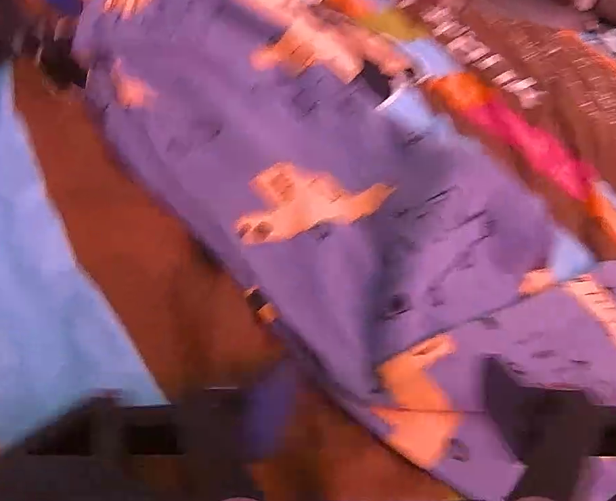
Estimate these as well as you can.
depth at the surface at (x=548, y=147): 18 inches
the surface at (x=239, y=455) distance from the surface at (x=412, y=15): 25 inches
the surface at (x=405, y=294) ↔ the surface at (x=92, y=57) distance: 9 inches
